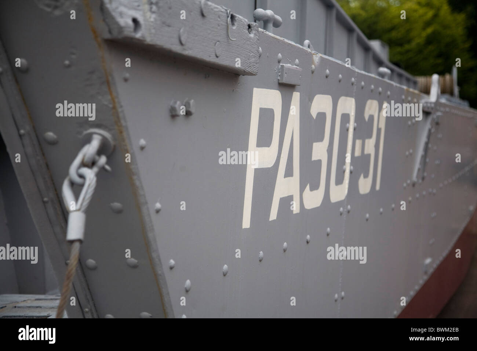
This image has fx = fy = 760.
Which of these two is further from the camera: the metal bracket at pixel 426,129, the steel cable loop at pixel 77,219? metal bracket
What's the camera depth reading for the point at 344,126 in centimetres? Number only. 311
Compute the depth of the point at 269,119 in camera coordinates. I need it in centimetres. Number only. 242
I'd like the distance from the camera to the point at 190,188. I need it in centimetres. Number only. 206
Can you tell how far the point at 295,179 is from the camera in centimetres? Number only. 264
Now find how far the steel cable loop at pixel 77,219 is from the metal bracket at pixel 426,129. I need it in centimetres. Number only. 316
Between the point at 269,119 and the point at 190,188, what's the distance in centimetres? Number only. 48
